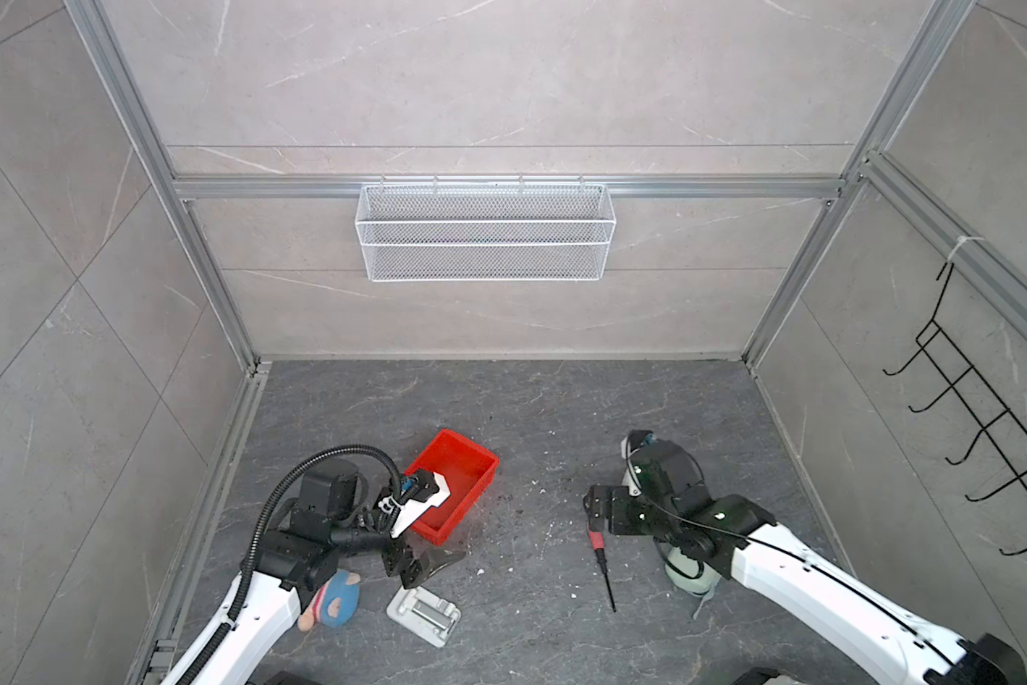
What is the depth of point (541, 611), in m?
0.866
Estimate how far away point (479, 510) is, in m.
0.987
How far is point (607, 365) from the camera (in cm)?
122.3
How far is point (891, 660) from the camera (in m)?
0.435
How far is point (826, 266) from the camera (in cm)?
104.6
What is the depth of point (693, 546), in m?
0.579
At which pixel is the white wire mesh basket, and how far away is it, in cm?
(445, 242), 102.5 cm
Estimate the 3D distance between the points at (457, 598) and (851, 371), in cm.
82.7
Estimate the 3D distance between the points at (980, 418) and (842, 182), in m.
0.467
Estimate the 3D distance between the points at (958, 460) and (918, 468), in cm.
11.6
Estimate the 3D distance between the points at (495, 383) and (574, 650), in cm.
57.5
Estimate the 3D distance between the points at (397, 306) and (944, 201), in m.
0.955
